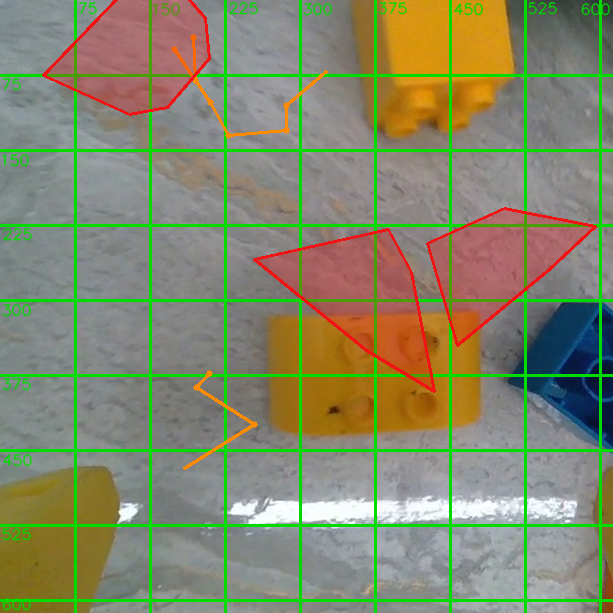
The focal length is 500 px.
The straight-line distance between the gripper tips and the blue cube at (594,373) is 0.091 m.
